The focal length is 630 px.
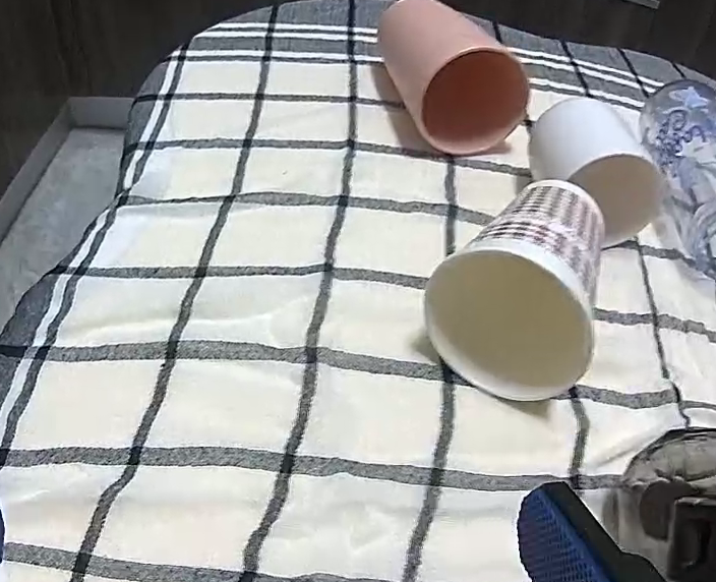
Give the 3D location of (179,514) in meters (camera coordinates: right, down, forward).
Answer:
(-0.065, 0.084, 0.216)

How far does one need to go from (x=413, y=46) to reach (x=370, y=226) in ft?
0.39

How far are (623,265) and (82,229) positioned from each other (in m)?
0.84

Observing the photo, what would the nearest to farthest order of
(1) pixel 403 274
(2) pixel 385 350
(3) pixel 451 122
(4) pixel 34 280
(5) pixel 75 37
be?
(2) pixel 385 350
(1) pixel 403 274
(3) pixel 451 122
(4) pixel 34 280
(5) pixel 75 37

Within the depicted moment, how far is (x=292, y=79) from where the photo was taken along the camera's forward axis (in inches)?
16.19

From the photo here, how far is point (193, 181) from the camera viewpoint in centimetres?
33.4

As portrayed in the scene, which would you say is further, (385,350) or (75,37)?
(75,37)

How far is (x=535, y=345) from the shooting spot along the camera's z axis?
24.6cm

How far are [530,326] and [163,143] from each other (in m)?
0.24

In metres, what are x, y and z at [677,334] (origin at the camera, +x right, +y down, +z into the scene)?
(0.174, 0.021, 0.306)

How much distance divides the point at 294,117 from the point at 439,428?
22.2 cm

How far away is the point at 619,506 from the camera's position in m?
0.22

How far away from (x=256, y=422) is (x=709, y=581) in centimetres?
17.8

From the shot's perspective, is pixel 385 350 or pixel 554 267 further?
pixel 385 350

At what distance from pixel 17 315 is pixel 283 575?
17.2 cm

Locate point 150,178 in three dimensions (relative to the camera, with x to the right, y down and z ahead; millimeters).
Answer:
(-115, -64, 331)

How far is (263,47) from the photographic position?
1.437 ft

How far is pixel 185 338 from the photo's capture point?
0.27 metres

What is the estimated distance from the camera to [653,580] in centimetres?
8.1

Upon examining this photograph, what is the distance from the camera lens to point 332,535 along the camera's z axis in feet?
0.72

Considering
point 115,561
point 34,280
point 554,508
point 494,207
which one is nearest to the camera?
point 554,508

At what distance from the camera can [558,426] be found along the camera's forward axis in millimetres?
262

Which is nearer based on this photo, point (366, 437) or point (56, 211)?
point (366, 437)
